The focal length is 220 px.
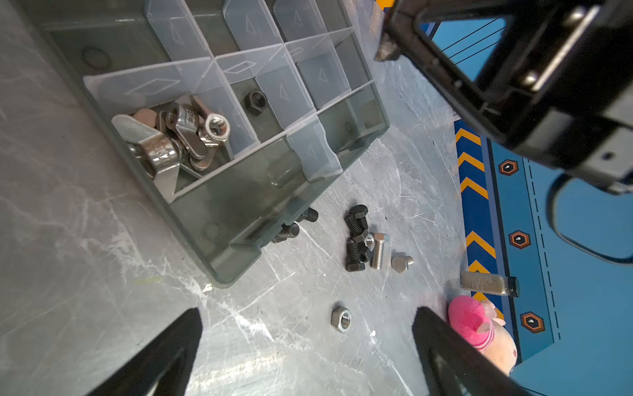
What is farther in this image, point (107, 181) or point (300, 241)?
point (300, 241)

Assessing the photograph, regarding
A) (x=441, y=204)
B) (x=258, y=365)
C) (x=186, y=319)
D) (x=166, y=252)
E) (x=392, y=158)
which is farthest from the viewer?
(x=441, y=204)

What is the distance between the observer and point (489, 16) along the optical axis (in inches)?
4.33

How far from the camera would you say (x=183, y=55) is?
0.171 metres

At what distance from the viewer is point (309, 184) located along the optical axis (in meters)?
0.264

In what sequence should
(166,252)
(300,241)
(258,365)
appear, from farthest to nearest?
(300,241) > (258,365) > (166,252)

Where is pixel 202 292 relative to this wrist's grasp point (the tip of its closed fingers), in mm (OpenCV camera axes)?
(-87, 25, 90)

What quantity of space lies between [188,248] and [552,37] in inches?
8.25

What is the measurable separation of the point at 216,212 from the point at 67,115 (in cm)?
11.2

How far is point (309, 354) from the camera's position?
244mm

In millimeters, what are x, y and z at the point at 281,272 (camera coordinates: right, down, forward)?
(-28, 78, 234)

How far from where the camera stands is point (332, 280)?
0.281m

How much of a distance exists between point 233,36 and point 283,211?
17.5 centimetres

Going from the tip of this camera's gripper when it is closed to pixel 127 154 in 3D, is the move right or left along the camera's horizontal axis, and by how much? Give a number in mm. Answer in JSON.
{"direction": "left", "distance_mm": 100}

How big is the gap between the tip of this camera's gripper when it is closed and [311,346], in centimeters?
18.6

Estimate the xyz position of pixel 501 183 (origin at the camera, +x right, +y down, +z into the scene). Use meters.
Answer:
(0.575, -0.027, 0.659)

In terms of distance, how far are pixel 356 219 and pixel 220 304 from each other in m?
0.193

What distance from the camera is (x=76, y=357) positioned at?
0.134 meters

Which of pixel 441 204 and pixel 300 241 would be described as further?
pixel 441 204

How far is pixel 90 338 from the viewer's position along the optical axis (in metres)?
0.139

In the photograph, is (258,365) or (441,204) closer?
(258,365)

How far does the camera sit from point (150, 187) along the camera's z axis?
5.04 inches

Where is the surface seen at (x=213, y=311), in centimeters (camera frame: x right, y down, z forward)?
(-8.0, 9.2, 18.7)

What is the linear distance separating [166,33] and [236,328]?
0.766ft

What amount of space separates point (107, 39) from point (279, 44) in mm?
127

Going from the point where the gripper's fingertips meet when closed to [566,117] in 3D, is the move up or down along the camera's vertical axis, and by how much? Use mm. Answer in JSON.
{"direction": "up", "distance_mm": 79}

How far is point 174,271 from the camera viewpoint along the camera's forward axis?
17.3 centimetres
